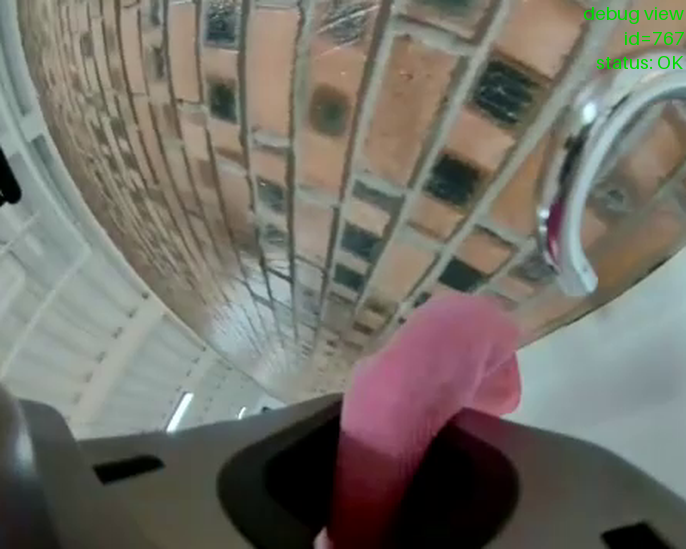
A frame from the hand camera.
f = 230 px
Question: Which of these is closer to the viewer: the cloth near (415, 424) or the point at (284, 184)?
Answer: the cloth near (415, 424)

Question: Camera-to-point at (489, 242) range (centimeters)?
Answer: 19.6 centimetres

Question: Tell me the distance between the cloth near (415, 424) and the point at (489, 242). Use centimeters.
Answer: 19.0 centimetres

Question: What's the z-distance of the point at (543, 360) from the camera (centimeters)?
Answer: 25.2 centimetres

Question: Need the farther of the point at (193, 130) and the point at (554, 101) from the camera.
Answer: the point at (193, 130)

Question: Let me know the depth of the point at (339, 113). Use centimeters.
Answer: 17.0 centimetres

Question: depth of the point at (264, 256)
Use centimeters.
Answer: 39.2 centimetres

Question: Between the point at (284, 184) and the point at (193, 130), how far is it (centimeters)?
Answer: 14.5 centimetres

